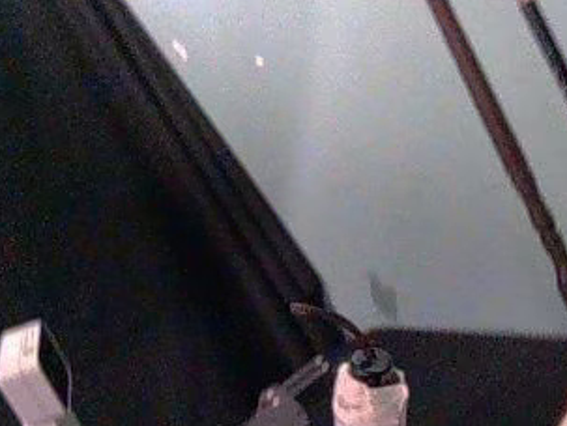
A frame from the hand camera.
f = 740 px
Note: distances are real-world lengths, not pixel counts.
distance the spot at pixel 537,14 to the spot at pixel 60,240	76.0 centimetres
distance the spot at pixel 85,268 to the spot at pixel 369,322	38.2 centimetres
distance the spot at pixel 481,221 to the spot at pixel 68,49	61.3 centimetres
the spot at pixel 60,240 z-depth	96.8 centimetres
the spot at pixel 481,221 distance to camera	67.9 centimetres
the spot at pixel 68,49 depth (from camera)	100.7 centimetres
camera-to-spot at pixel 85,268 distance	97.3 centimetres
